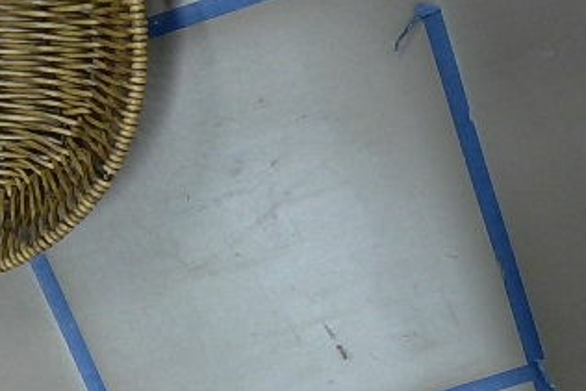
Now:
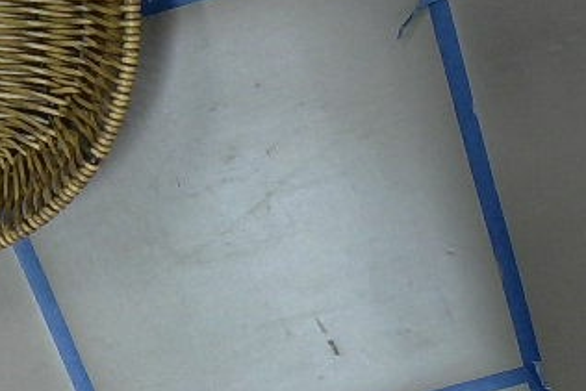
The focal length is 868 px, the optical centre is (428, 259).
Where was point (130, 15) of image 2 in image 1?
[138, 37]
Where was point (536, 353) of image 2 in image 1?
[539, 351]
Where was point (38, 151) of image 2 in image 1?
[52, 170]
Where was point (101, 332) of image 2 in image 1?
[116, 344]
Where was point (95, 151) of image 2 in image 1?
[107, 167]
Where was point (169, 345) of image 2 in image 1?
[183, 355]
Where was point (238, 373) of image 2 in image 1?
[250, 380]
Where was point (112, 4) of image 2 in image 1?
[120, 27]
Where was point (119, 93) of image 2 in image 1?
[129, 111]
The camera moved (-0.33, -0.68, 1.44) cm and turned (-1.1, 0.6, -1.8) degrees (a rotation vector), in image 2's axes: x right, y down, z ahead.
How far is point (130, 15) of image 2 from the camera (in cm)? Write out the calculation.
In image 1: (138, 37)
Lens distortion: small
Corrected for the turn = (138, 37) rotated by (1.1, -0.6, 1.8) degrees = (134, 9)
Shift in y = 9 − 15 = -6 px, too small to triangulate
Depth ≈ 37.8 cm
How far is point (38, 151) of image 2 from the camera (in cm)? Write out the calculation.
In image 1: (52, 170)
Lens distortion: small
Corrected for the turn = (52, 170) rotated by (1.1, -0.6, 1.8) degrees = (44, 141)
Shift in y = 141 − 151 = -10 px
Pixels from centre = 141 − 259 = -118 px
Depth = (focal length × move down − pixels from centre × move ahead) ÷ shift = (868 × (-0.68) − (-118) × 1.44) ÷ (-10) = (-590.24 − (-169.92)) ÷ (-10) = -420.32 ÷ (-10) = 42.0 cm
